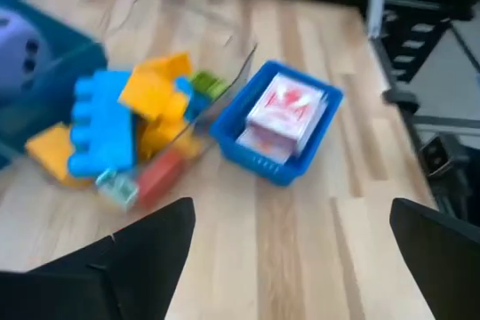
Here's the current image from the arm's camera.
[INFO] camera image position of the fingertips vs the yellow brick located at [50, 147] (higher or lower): lower
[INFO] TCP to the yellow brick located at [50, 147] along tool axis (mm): 187
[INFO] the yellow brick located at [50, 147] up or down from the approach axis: down
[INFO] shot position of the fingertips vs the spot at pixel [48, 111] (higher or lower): lower
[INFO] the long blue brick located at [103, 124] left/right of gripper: left
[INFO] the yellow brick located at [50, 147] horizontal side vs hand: left
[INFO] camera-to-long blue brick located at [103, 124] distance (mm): 288
